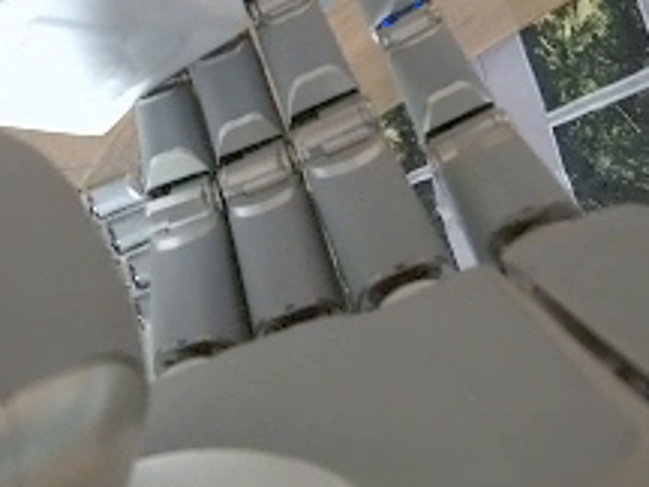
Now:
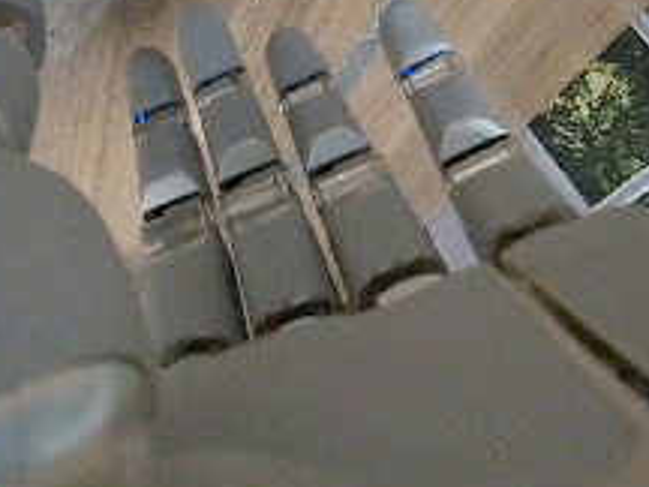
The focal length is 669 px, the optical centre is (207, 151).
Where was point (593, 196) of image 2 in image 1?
[551, 104]
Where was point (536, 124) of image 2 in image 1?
[526, 32]
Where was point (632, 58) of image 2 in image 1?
out of view
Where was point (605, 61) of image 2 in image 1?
out of view
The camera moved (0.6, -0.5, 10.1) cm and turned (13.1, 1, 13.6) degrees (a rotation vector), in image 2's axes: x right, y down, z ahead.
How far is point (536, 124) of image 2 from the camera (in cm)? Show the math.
In image 1: (526, 32)
Lens distortion: small, but non-square pixels can throw off triangulation
Depth: about 52.6 cm
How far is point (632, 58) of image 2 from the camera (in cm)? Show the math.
In image 1: out of view, so can't triangulate
Depth: about 45.2 cm
